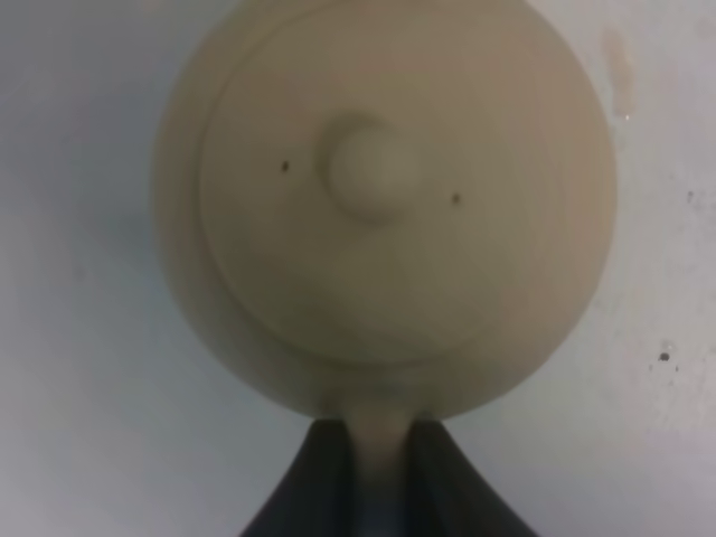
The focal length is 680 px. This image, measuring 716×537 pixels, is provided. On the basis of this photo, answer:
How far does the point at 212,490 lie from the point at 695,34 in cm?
19.6

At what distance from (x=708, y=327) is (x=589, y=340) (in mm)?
33

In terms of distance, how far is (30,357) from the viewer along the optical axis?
0.731 ft

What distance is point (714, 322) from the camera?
0.197m

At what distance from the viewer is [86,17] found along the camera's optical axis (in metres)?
0.202

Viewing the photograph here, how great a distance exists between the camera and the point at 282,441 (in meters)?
0.217

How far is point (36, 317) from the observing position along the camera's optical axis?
0.220 meters

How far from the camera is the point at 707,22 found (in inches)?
7.08

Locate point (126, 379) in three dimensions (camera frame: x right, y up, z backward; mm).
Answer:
(-74, -37, -221)

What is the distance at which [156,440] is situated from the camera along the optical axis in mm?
223

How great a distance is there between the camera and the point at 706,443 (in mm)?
203

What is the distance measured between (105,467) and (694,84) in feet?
0.697

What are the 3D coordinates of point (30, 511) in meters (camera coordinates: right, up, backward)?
(-0.110, -0.083, -0.233)

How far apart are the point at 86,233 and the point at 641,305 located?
0.168 meters

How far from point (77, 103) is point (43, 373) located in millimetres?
87

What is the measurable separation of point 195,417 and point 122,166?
0.083 metres

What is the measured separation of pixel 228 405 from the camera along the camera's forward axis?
0.217 m

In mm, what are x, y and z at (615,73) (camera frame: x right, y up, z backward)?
(70, 52, -186)
